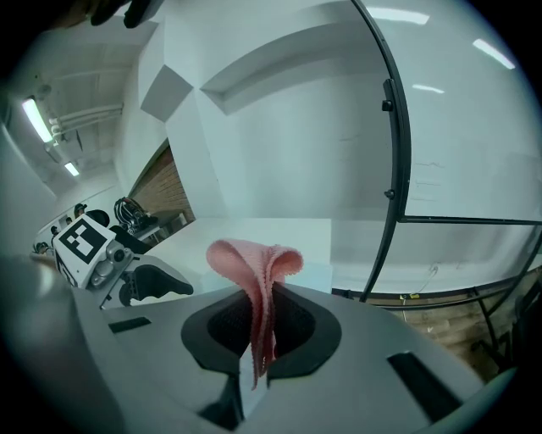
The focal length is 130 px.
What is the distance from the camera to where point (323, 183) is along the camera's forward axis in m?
0.580

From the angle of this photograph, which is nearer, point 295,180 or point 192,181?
point 295,180

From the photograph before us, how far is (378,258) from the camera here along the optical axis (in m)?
0.313

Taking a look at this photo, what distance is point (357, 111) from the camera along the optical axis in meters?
0.369

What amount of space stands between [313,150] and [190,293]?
652 millimetres

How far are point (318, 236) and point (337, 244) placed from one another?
0.406 metres

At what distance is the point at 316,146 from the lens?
514 mm

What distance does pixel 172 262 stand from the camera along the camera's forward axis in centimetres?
40.1

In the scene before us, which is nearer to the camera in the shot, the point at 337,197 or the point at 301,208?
the point at 337,197

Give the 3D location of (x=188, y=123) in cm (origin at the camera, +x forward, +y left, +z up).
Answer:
(52.2, 43.7, 50.4)

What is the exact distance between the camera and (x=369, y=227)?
1.867 ft

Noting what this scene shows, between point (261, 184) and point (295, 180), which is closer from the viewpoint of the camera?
point (295, 180)

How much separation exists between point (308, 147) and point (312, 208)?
12.16 inches

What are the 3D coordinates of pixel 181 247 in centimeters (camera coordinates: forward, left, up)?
(49.1, 39.1, -13.3)

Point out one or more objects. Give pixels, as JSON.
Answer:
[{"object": "cloth", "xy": [254, 263]}]

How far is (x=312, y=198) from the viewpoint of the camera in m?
0.640

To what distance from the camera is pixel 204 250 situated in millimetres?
443

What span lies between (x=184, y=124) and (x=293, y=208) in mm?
788
